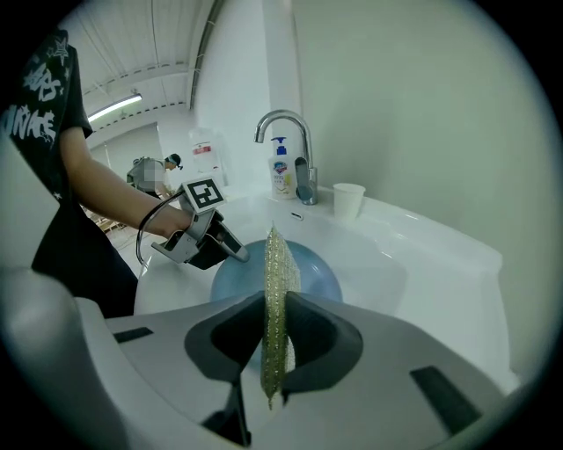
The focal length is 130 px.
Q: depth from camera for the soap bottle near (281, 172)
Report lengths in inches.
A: 15.7 in.
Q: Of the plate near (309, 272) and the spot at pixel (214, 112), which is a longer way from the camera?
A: The spot at pixel (214, 112).
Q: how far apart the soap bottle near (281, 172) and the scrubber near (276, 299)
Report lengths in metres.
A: 0.378 m.
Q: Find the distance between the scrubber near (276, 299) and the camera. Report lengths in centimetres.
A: 9.4 cm.
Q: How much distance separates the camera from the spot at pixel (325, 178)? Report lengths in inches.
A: 22.0 in.
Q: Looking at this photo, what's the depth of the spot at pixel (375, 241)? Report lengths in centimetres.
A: 22.7 cm.
